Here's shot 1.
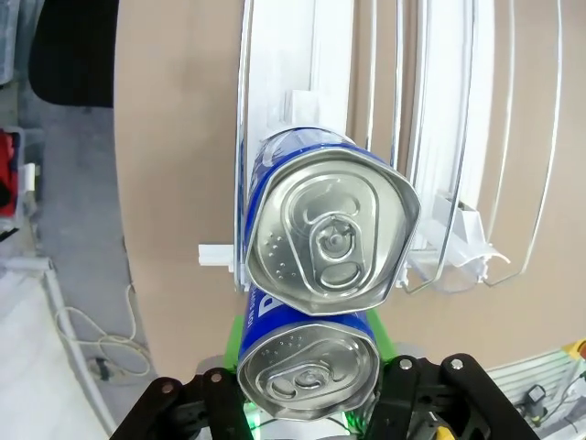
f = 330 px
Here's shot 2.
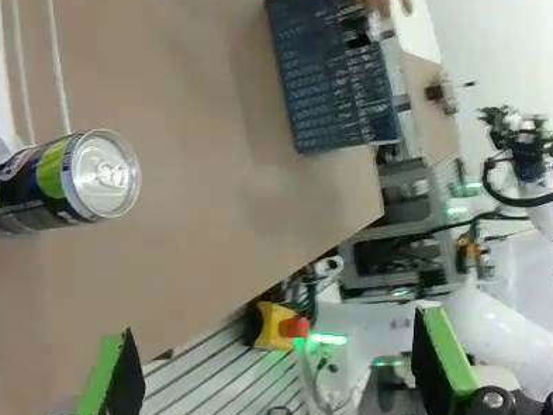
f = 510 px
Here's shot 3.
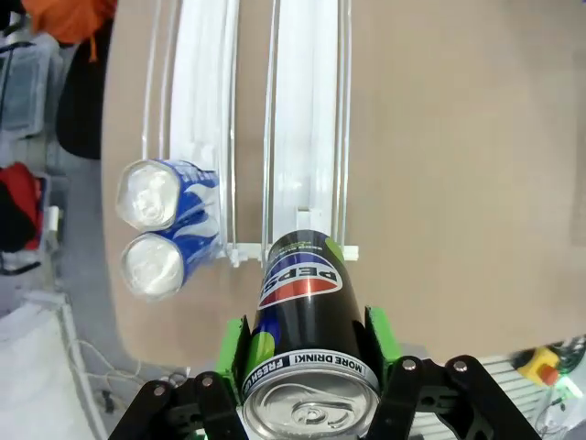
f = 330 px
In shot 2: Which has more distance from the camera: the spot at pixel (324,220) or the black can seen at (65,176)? The spot at pixel (324,220) is more distant.
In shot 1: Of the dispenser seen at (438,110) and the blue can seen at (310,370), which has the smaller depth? The blue can is closest.
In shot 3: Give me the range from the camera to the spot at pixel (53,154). 1208 millimetres, roughly.
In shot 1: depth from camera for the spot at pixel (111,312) The depth is 1272 millimetres.
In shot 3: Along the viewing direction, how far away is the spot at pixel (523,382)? It's about 603 millimetres away.
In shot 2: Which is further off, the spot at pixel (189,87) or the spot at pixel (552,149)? Probably the spot at pixel (552,149).
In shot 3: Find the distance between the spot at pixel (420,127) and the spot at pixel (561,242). Estimated: 292 millimetres.
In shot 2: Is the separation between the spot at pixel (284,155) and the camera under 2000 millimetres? Yes.
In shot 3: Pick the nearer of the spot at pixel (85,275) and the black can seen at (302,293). The black can seen at (302,293) is nearer the lens.
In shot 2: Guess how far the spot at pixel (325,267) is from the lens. It's 1154 millimetres away.
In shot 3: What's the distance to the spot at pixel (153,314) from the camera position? 388 millimetres, roughly.
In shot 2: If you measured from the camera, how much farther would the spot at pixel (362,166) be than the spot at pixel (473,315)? Around 266 millimetres deeper.
